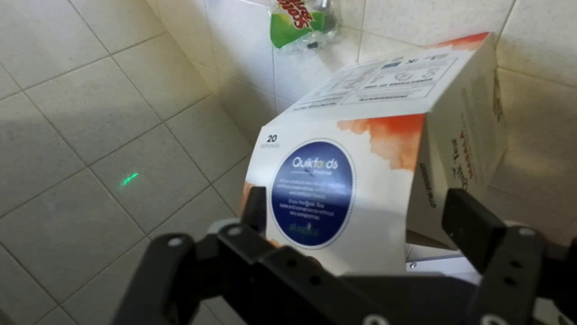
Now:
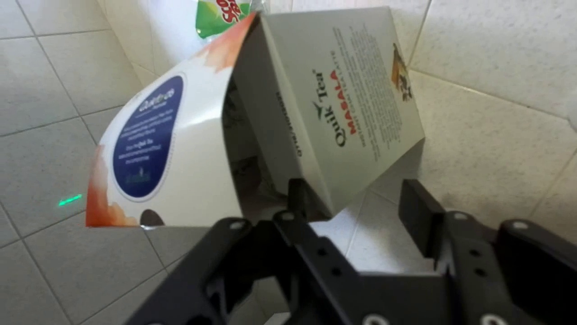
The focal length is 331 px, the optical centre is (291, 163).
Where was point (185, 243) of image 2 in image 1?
hidden
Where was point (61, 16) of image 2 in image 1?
[124, 29]
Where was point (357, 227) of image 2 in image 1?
hidden
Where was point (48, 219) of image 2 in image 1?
[161, 216]
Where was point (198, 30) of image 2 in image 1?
[273, 41]
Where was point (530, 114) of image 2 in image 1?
out of view
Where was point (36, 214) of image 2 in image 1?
[151, 213]
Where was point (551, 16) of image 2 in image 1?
out of view
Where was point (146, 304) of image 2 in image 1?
on the gripper
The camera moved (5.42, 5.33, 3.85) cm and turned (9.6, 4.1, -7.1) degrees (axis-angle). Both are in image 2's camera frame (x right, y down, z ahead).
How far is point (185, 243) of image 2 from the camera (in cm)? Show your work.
Match in image 1: hidden, so can't triangulate
Depth by eye ≈ 45.0 cm
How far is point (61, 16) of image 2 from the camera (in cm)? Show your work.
Match in image 1: (124, 29)
Lens distortion: small
Without the rotation = (124, 29) rotated by (-9.6, -4.1, 7.1) degrees = (118, 66)
Parallax in x = 118 - 61 = 57 px
Pixels from centre = 118 - 291 = -173 px
Depth = (focal length * move right - pixels from centre * move ahead) / parallax = (331 * 5.42 - (-173) * 3.85) / 57 = (1794.02 - (-666.05)) / 57 = 2460.07 / 57 = 43.2 cm
